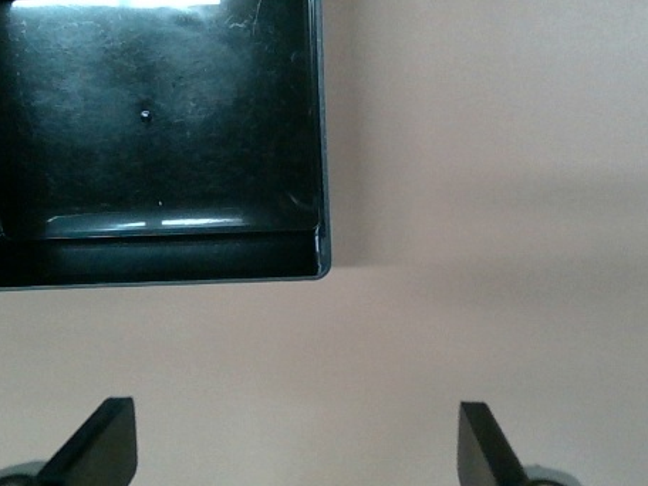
Quick check: how far is point 297,61 from point 191,203 (cm)? Leave out the unit. 16.2
Along the viewing direction, how far away is point 446,404 (cm)? Leave out the unit. 57.7
How much distance separates the camera from point 299,158 (cm)? Leave out the unit. 49.9
Report the depth value at point 191,203. Answer in cm. Leave out the unit. 51.2
Depth reading at point 289,235 (cm)? Leave out the unit. 51.1
What's the depth to point 456,3 (cm)? Leave out the unit. 45.9
